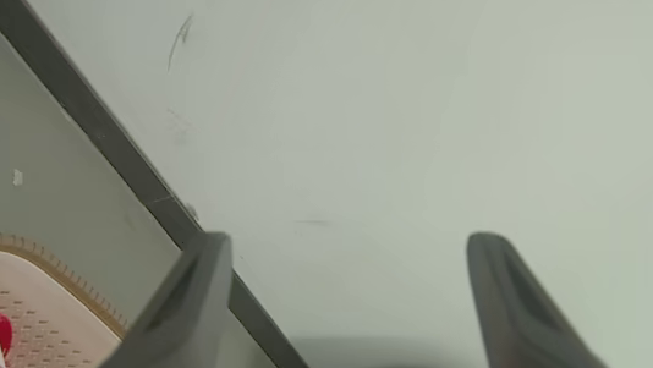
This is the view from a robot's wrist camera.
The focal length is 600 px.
range delta point column 187, row 135 minus point column 37, row 355	20.8 centimetres
depth order point column 95, row 97 vs point column 401, row 300 - farther	point column 401, row 300
distance camera to point column 367, row 201	70.1 centimetres
point column 187, row 135 ↔ point column 37, row 355 distance	29.0 centimetres
farther of point column 336, row 110 and point column 307, row 301	point column 307, row 301
3D distance between point column 336, row 110 and point column 367, row 201	12.4 centimetres
d(point column 401, row 300, point column 95, row 97)	44.6 centimetres
